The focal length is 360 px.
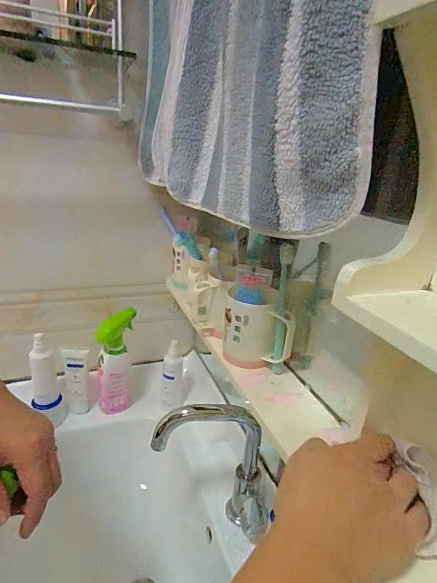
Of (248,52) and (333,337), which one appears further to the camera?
(333,337)

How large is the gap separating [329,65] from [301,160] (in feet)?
0.20

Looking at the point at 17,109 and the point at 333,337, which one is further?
the point at 17,109

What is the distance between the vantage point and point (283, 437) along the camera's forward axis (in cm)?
40.0

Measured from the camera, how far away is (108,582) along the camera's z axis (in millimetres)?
614

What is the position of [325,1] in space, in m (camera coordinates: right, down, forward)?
(0.069, -0.187, 0.232)

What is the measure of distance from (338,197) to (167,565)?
2.222 feet

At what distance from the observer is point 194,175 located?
44.6cm

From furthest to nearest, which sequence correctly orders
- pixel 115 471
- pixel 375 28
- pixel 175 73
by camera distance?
pixel 115 471 → pixel 175 73 → pixel 375 28

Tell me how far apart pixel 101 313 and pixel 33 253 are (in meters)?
0.19

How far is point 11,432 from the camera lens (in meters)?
0.32

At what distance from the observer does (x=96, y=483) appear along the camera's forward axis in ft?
2.36

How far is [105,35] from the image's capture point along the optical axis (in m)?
0.55

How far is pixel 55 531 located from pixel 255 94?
781 mm

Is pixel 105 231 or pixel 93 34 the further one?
pixel 105 231

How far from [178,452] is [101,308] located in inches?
13.76

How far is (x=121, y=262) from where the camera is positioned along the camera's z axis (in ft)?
2.67

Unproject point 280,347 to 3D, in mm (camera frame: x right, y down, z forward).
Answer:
(85, 77, 489)

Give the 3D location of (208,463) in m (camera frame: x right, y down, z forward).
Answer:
(-0.020, 0.343, 0.715)

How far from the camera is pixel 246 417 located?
520 mm

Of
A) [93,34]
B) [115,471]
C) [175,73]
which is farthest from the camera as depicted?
[115,471]

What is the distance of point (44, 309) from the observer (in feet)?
2.50

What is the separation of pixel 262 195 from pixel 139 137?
0.49 metres
